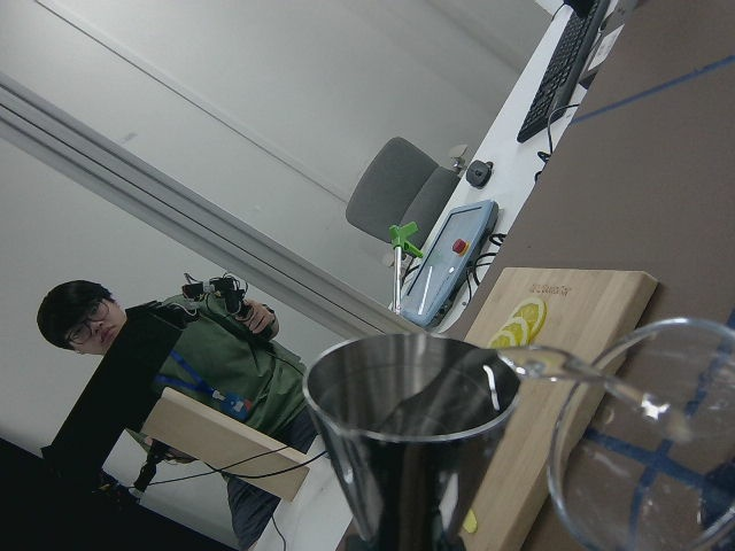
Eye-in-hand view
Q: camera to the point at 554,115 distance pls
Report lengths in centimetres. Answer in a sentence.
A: Looking through the camera, the point at 554,115 is about 109.0 centimetres away.
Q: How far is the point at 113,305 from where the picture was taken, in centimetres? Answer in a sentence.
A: Seen from the camera, the point at 113,305 lies at a depth of 155.6 centimetres.
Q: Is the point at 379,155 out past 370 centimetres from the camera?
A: No.
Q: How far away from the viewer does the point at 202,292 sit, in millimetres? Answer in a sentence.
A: From the viewpoint of this photo, the point at 202,292 is 1276 millimetres away.
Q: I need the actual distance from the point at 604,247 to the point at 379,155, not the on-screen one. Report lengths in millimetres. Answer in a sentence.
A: The actual distance between the point at 604,247 and the point at 379,155 is close to 1866 millimetres.
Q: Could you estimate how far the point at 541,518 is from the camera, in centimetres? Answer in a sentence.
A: The point at 541,518 has a depth from the camera of 41.6 centimetres.
